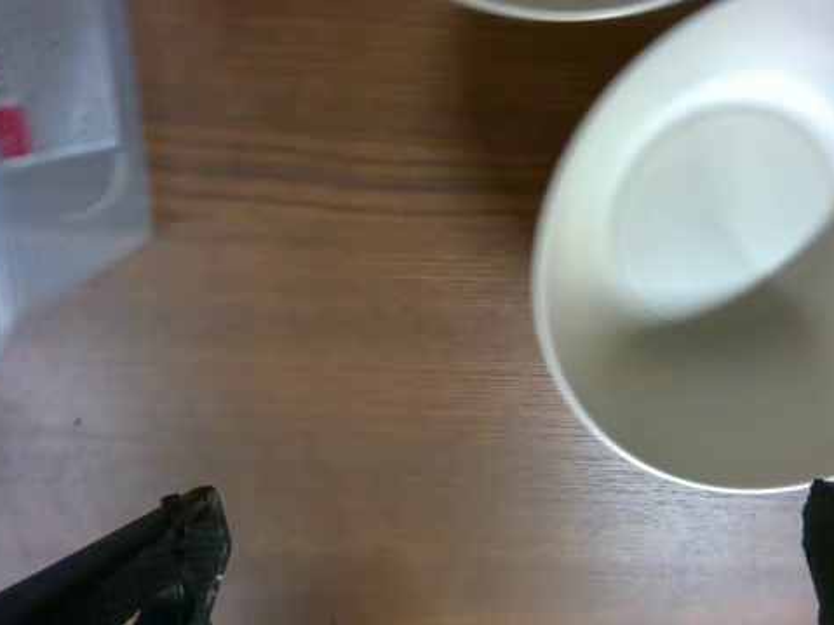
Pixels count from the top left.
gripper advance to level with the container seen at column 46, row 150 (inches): 3
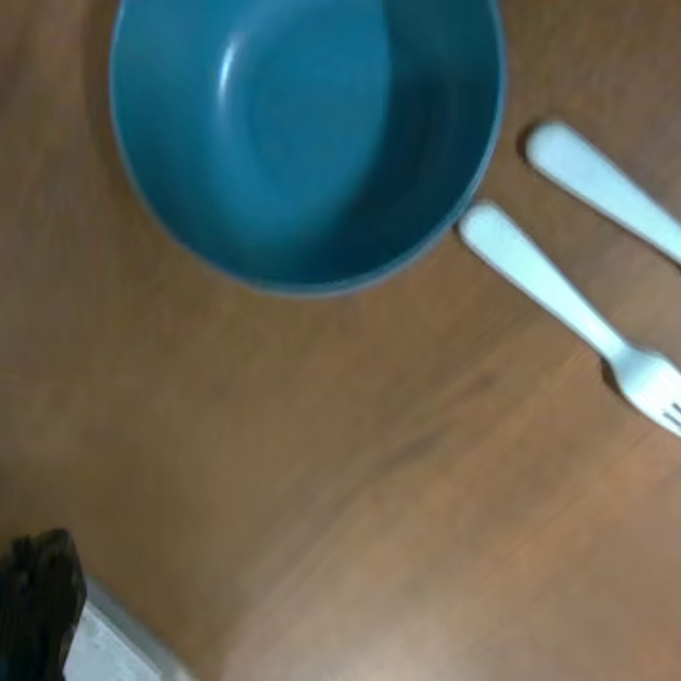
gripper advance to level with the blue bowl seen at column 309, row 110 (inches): 10
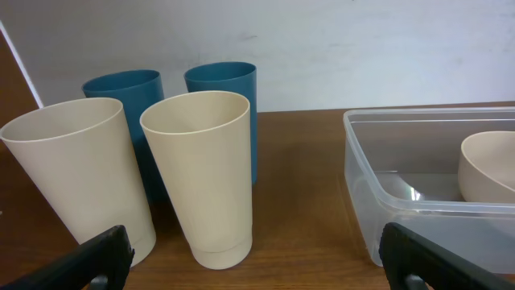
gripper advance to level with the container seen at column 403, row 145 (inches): 10
